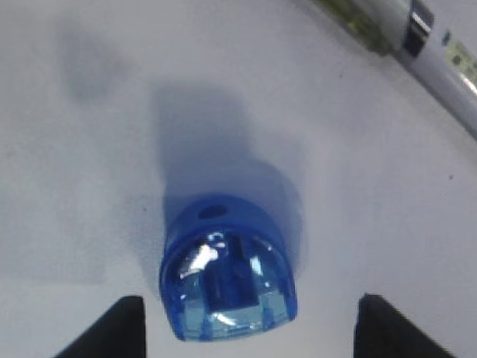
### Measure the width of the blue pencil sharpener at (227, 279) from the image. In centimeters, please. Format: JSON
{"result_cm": 3.4}

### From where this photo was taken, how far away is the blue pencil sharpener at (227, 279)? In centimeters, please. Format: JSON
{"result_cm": 12.6}

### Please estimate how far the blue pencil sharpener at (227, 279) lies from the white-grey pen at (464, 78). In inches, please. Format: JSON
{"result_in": 3.0}

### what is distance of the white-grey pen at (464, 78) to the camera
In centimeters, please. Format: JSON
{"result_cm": 11.6}

